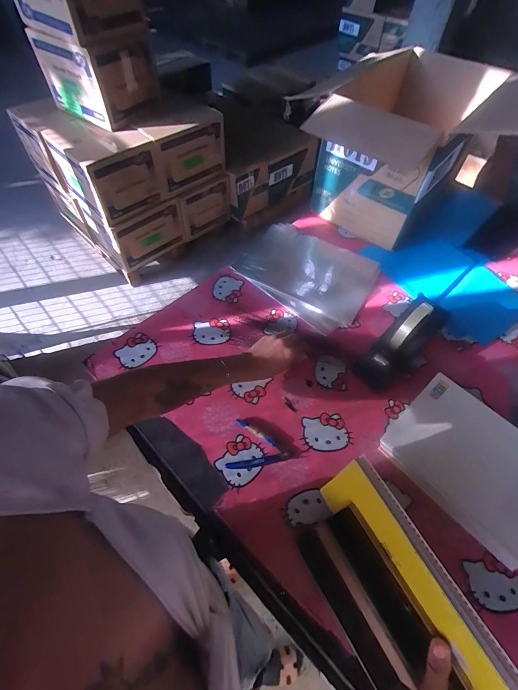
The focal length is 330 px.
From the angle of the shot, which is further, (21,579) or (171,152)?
(171,152)

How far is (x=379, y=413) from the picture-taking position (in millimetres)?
638

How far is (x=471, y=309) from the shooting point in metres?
0.796

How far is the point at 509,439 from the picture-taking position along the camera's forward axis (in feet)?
1.898

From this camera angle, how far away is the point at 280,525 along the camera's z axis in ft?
1.728

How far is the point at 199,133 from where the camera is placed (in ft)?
5.563

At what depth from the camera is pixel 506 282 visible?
864 mm

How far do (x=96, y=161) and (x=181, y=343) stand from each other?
119.0 centimetres

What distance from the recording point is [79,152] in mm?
1455

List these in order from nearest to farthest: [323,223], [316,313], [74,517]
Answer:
[74,517] → [316,313] → [323,223]

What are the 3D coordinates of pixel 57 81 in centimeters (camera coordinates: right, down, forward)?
(-92.6, -121.1, 151.9)

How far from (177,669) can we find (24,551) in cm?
15.0

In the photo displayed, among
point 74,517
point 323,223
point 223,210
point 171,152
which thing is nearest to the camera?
point 74,517

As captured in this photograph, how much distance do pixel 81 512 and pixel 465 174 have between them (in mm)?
2214

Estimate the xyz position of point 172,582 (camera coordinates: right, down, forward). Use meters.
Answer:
(-0.068, 0.188, 0.262)

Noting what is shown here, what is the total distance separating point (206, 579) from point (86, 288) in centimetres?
203.5

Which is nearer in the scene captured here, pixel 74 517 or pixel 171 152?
pixel 74 517

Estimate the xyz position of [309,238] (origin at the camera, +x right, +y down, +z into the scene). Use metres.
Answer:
(0.145, -0.304, 0.945)

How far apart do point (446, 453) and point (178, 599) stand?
49.9 cm

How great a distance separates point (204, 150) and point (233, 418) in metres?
1.702

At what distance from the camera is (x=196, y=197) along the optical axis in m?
1.906

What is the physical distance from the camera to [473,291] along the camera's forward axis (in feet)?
2.726

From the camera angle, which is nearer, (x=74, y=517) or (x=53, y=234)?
(x=74, y=517)
